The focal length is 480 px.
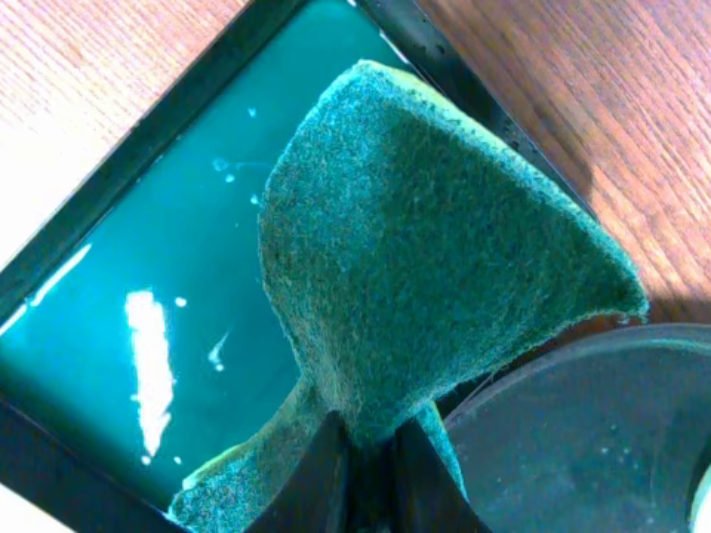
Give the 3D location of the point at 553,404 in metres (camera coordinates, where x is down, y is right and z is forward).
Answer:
(0.080, 0.114, 0.274)

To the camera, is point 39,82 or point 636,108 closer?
point 39,82

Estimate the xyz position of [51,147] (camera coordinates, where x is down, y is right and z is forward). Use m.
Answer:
(-0.056, -0.142, 0.227)

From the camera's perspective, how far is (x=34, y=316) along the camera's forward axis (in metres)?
0.23

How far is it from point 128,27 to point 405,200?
8.01 inches

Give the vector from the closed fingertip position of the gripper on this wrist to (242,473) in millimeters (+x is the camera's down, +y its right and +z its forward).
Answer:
(14, -28, 16)

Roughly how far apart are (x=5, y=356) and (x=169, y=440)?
0.09 m

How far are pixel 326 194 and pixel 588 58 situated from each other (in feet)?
0.74

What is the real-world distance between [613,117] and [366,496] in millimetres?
250

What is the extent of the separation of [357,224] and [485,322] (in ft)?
0.09

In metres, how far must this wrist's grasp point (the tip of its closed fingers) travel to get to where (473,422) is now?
0.19

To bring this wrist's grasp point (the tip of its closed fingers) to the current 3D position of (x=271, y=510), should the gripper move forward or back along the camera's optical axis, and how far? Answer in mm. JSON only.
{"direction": "back", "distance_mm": 36}

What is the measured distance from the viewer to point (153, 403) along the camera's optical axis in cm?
25.1

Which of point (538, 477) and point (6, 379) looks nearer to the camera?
point (6, 379)

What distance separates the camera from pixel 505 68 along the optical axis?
0.24m

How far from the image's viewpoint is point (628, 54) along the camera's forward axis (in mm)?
248

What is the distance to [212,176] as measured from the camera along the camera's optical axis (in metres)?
0.23

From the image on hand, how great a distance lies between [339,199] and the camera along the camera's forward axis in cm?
8.6

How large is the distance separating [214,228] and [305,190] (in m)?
0.16

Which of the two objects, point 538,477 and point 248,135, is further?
point 538,477

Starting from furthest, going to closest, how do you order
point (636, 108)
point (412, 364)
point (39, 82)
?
point (636, 108)
point (39, 82)
point (412, 364)

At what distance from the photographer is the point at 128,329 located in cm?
24.2

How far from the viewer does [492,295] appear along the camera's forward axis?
82mm

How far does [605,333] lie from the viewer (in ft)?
0.88

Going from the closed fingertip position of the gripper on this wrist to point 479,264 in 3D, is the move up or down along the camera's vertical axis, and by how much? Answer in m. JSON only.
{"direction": "up", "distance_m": 0.034}

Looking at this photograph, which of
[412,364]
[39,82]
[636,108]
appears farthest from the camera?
[636,108]

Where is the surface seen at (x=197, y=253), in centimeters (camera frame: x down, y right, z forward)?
(-0.6, -7.8, 23.9)
